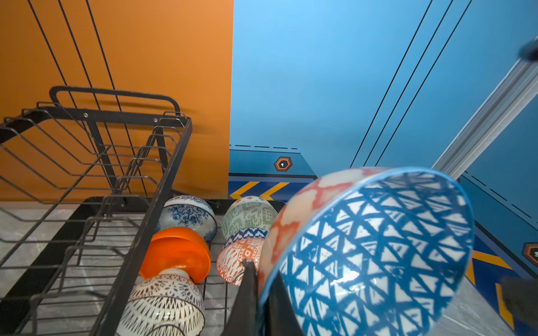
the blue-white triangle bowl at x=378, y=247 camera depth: 12.8 centimeters
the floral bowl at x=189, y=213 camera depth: 33.7 centimeters
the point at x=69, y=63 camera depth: 30.2 centimeters
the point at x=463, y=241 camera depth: 10.3 centimeters
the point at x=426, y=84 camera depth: 39.5 centimeters
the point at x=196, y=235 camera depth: 31.0 centimeters
